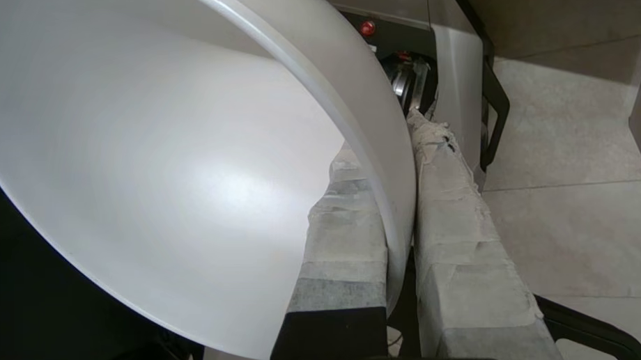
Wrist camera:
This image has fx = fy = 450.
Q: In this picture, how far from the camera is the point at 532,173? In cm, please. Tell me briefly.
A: In camera coordinates, the point at 532,173 has a depth of 103.6 centimetres.
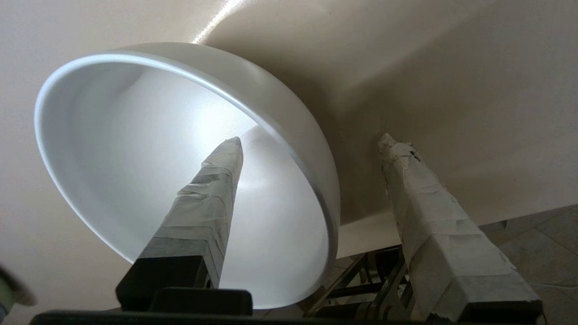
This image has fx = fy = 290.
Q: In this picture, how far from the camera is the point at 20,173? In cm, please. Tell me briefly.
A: In camera coordinates, the point at 20,173 has a depth of 25.2 centimetres.
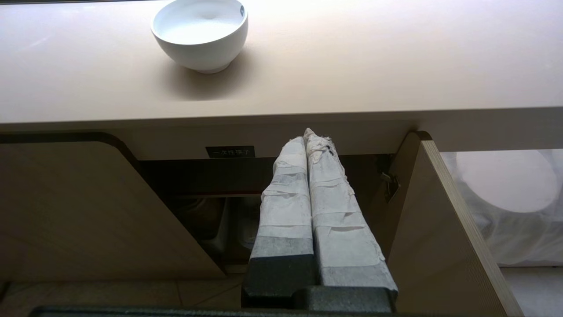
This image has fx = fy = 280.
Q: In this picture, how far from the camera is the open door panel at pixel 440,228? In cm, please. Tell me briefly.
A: In camera coordinates, the open door panel at pixel 440,228 has a depth of 34.0 centimetres.
